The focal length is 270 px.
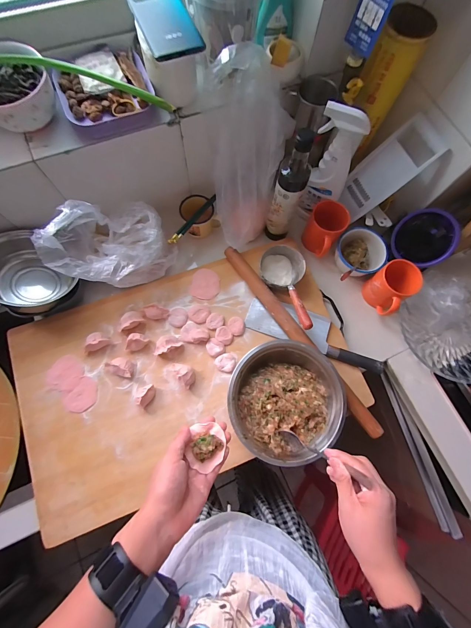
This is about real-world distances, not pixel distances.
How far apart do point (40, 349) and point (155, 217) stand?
356 mm

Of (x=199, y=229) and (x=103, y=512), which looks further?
(x=199, y=229)

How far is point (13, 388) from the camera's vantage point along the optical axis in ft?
1.792

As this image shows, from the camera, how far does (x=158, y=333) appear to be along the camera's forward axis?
58.2 cm

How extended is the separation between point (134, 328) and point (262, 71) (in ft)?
1.657

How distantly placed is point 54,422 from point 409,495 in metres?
0.833

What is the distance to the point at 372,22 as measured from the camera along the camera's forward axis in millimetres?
405

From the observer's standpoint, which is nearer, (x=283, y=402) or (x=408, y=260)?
(x=283, y=402)

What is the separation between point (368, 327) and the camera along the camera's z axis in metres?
0.640

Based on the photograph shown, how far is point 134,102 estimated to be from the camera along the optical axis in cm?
44.5

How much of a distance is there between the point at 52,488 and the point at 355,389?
597mm

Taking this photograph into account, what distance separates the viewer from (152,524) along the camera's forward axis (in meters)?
0.298

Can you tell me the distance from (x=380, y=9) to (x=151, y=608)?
77.6 centimetres

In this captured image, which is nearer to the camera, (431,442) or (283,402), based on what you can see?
(283,402)

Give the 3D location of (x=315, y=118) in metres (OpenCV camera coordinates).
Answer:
(0.157, -0.384, 0.535)

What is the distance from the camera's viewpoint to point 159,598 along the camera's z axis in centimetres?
25.5

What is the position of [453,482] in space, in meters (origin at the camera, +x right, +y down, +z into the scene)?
(0.459, 0.356, 0.573)

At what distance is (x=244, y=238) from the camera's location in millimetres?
603

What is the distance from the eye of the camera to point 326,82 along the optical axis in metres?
0.507

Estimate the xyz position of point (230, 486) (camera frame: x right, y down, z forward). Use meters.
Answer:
(-0.025, 0.801, 1.265)

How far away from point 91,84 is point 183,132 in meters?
0.157
